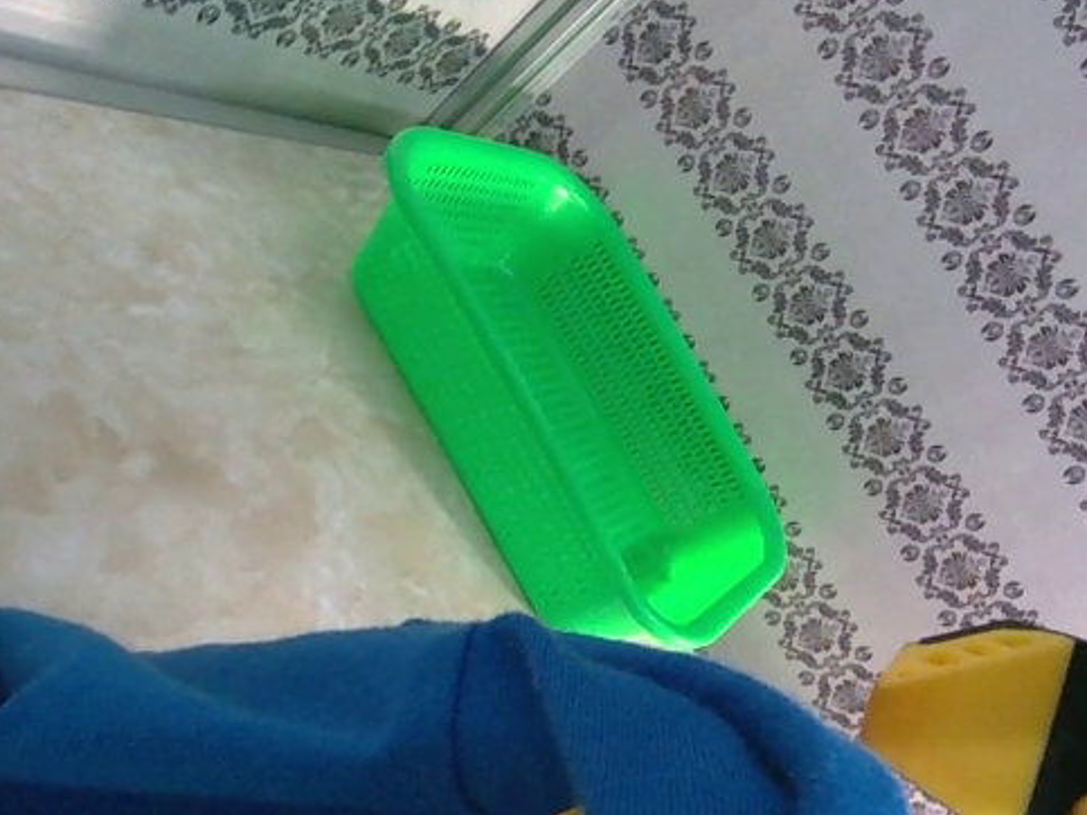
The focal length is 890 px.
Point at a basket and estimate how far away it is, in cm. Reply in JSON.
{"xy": [548, 363], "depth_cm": 73.9}
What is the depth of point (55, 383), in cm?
39.8
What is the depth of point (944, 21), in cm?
60.4
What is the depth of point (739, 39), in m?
0.666
